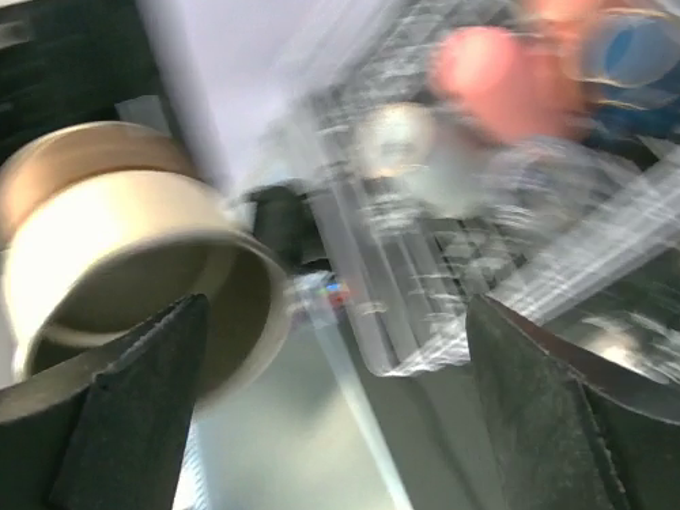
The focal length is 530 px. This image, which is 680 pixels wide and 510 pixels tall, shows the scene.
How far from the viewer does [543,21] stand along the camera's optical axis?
0.360 m

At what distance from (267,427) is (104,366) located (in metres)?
0.619

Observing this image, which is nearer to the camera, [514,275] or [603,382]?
[603,382]

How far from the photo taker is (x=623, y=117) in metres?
0.353

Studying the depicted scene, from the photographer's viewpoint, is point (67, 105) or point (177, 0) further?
point (177, 0)

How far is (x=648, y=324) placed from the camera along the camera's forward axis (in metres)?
0.373

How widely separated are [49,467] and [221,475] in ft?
2.376

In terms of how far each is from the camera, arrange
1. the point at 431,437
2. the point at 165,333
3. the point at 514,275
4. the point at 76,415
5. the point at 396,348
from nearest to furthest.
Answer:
the point at 76,415 < the point at 165,333 < the point at 514,275 < the point at 431,437 < the point at 396,348

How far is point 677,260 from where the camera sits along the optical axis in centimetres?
36.6

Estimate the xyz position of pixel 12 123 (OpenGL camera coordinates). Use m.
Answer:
(-0.133, 0.054, -0.214)

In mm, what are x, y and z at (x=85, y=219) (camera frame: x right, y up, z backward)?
(-65, 9, -136)

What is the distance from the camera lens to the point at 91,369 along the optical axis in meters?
0.093

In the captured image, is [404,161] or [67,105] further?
[404,161]

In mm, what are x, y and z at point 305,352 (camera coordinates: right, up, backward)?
(-42, -118, -651)

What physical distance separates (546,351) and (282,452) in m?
0.601

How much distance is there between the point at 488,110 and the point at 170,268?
0.964ft

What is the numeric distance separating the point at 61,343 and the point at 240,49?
656mm

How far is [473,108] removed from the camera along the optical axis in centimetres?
38.8

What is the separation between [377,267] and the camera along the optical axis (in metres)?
0.586

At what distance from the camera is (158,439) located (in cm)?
11.1

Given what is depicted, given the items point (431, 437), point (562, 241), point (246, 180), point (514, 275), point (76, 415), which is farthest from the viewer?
point (246, 180)

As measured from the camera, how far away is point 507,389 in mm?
115

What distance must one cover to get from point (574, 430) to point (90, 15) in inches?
9.07
